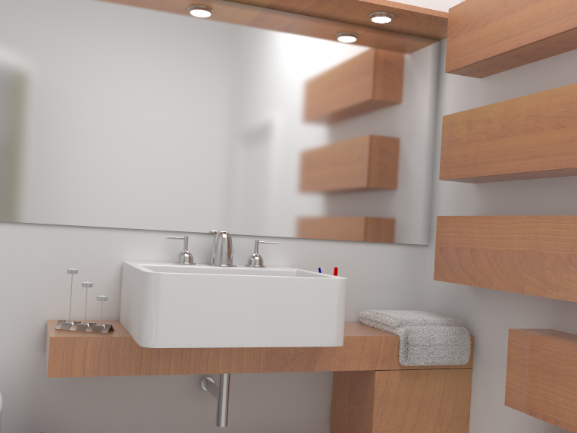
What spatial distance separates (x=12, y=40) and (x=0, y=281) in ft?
2.69

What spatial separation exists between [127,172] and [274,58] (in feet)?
2.39

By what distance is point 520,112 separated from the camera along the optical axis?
2.15m

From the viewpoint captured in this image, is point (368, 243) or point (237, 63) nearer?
point (237, 63)

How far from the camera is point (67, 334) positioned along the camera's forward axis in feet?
6.82

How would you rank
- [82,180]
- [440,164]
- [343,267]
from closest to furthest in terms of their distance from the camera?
[82,180] < [440,164] < [343,267]

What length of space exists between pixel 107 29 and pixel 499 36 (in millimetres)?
1366

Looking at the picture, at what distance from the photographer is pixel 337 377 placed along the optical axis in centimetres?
269

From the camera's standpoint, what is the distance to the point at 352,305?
277 cm

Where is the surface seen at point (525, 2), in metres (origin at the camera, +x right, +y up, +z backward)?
(0.76, 0.69, -2.16)

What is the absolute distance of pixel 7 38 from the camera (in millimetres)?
2300

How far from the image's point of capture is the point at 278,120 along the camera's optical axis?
8.68 feet

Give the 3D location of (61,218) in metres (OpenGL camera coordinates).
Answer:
(-0.79, -0.01, -2.36)

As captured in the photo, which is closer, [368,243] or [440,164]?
[440,164]

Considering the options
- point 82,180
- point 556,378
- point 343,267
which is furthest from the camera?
point 343,267

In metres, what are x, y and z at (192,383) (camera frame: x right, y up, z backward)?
(-0.36, -0.63, -2.53)

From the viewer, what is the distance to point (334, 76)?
2732 mm

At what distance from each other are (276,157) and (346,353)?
0.81 m

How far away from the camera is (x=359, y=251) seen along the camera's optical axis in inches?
109

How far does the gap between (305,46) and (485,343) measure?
1341 millimetres

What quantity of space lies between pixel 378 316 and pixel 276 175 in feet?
2.22

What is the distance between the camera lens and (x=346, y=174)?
2.75m

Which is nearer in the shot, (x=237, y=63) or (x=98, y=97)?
(x=98, y=97)
